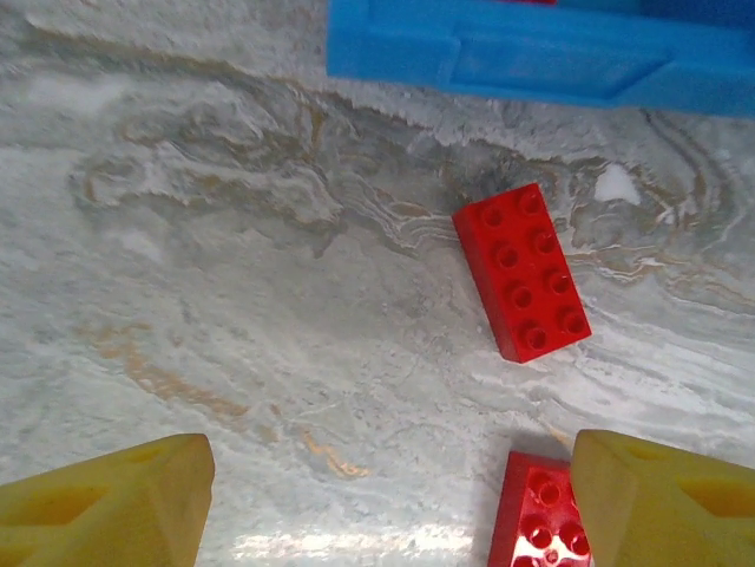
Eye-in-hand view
Is the robot's tool lined up with the red brick seen at x=522, y=272, allowing 29 mm of error? (Y/N)
N
How far does the hand need to go straight ahead to be even with the red brick seen at x=522, y=272? Roughly is fine.
94 mm
